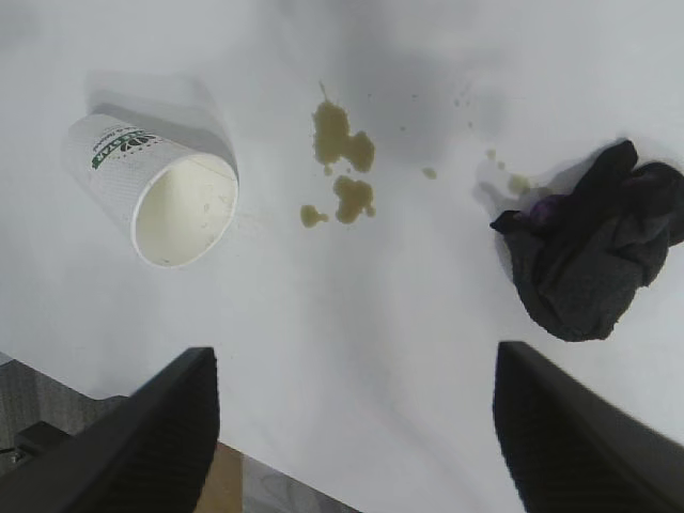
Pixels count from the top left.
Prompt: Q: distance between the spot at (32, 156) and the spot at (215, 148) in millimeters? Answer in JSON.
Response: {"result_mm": 200}

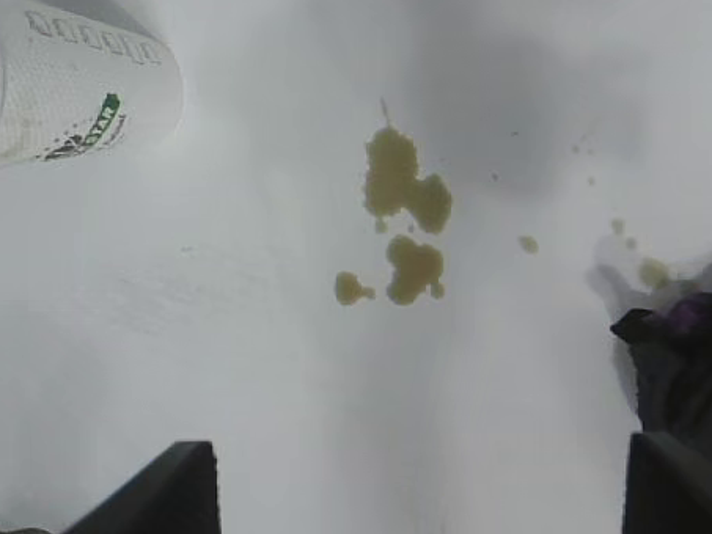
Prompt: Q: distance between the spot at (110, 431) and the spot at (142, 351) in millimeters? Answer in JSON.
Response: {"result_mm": 55}

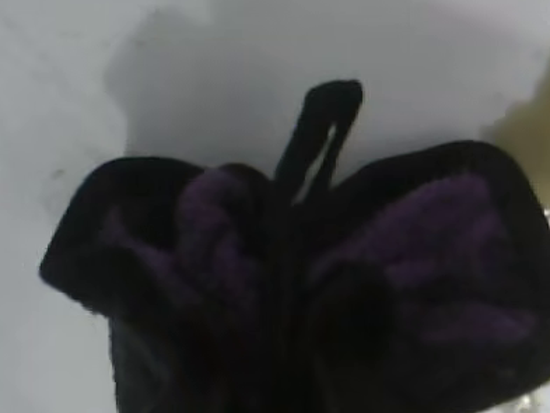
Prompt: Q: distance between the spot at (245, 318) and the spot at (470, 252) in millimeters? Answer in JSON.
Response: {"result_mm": 45}

